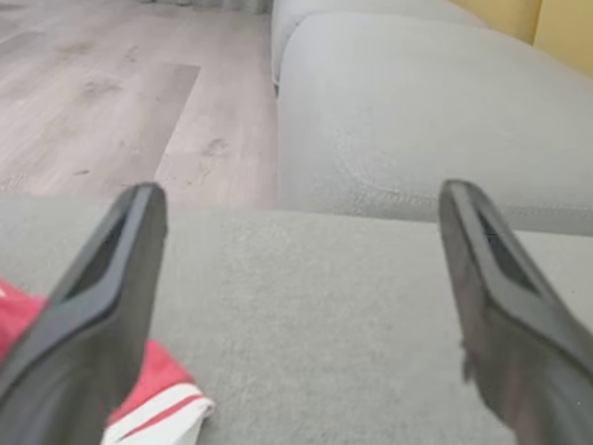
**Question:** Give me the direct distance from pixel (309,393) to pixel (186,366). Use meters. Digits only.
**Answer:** 0.058

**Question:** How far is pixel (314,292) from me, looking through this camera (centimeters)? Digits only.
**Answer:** 39.3

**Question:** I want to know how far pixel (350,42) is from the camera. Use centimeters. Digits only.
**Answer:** 123.3

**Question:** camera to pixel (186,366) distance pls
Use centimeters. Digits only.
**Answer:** 32.4

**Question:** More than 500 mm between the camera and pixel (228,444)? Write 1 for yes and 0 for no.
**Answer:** 0

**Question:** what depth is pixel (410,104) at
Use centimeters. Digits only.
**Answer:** 86.6

